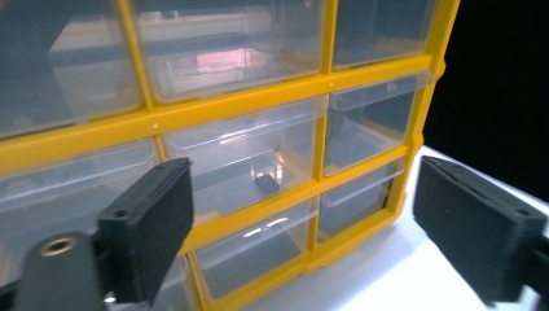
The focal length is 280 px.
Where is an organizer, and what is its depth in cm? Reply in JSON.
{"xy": [241, 268], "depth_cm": 25.8}
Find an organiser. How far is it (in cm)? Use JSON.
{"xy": [249, 152], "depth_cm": 20.0}
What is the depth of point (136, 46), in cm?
13.4
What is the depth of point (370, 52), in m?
0.22
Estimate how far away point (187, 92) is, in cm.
15.9
